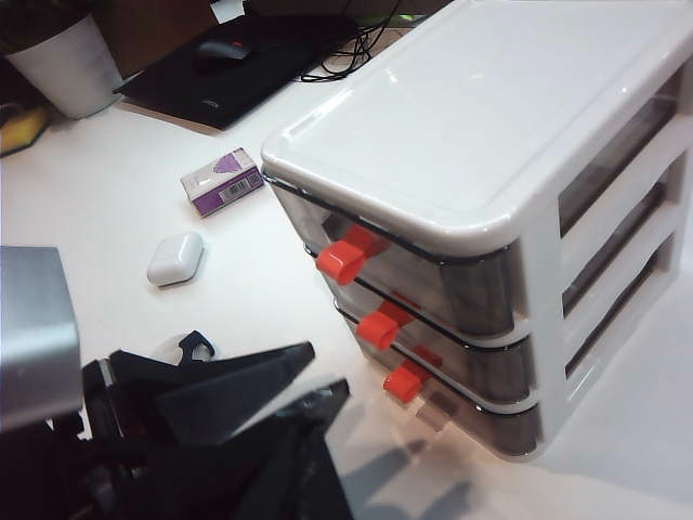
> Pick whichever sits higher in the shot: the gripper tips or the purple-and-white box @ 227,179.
the purple-and-white box @ 227,179
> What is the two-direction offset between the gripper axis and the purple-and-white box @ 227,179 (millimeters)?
left by 126 mm and down by 111 mm
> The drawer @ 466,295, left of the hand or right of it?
right
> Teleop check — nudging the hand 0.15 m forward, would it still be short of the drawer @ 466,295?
no
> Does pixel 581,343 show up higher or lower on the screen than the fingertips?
higher
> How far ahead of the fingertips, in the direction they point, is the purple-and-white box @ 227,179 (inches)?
15.8 in
